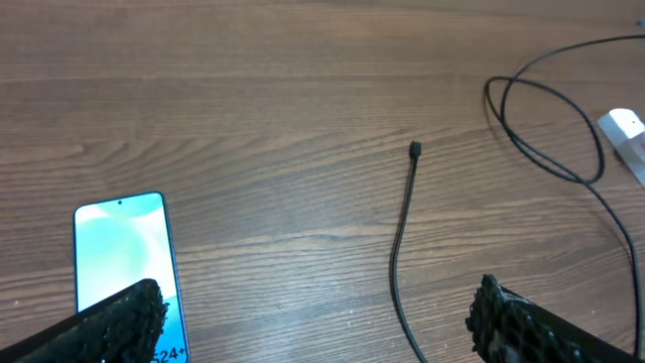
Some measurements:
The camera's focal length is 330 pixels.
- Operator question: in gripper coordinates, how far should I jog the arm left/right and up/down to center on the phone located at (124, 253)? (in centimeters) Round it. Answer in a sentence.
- The alignment correction needed for the phone located at (124, 253) in the end effector's frame is 17 cm left and 11 cm down.
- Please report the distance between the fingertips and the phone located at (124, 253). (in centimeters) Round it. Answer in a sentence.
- From the end effector fingertips to the phone located at (124, 253) it is 25 cm.
